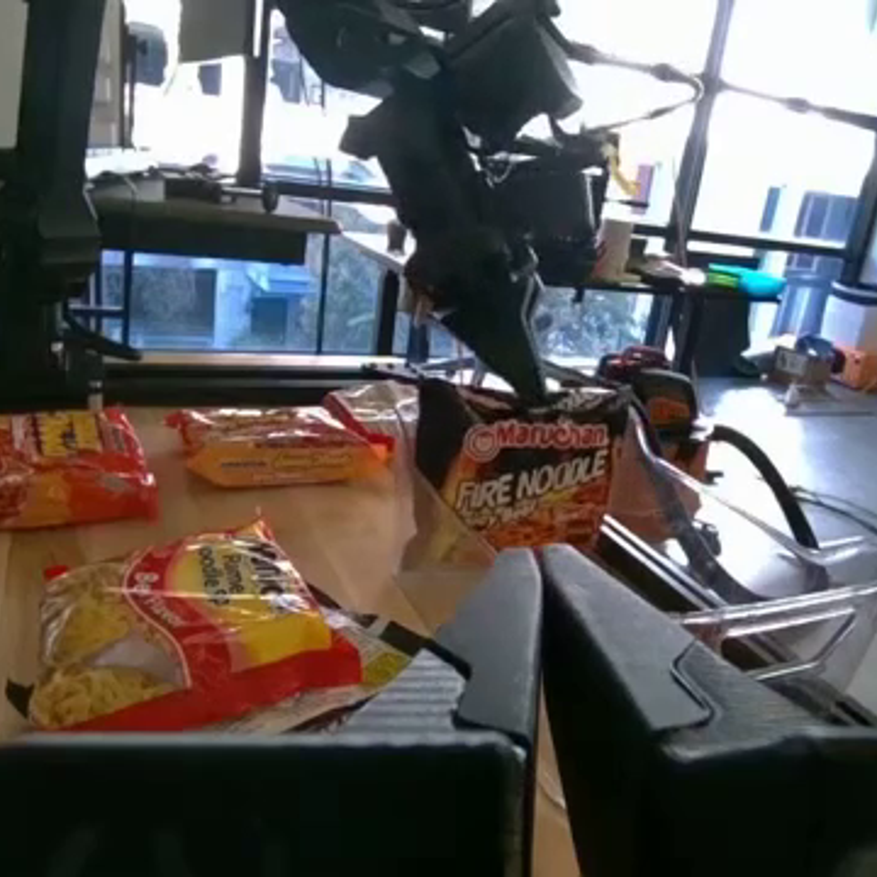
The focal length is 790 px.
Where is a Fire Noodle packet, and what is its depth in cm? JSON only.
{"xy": [512, 459], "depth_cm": 47.4}
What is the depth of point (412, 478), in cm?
48.6
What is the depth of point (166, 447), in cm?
62.2
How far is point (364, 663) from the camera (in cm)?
31.8
